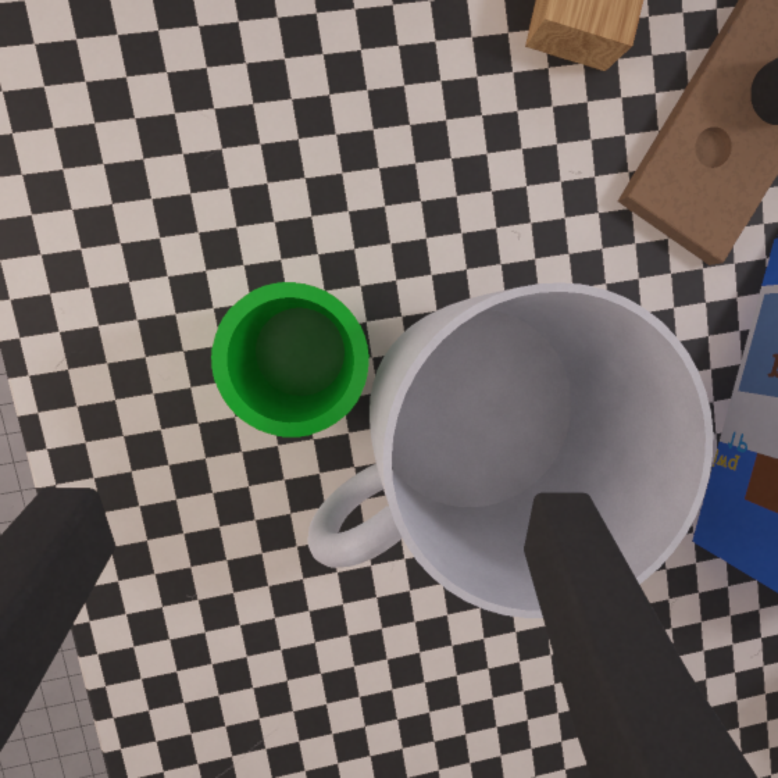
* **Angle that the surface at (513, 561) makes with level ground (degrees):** 89
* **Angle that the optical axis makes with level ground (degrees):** 81
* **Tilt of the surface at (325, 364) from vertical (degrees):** 90
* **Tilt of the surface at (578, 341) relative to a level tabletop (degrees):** 88
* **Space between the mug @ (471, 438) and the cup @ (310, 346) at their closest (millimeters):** 5
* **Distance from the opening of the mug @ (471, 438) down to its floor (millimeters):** 79
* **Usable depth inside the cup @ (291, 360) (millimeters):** 51
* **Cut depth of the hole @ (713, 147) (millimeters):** 4
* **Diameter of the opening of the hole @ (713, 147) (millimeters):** 16
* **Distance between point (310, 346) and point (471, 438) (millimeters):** 75
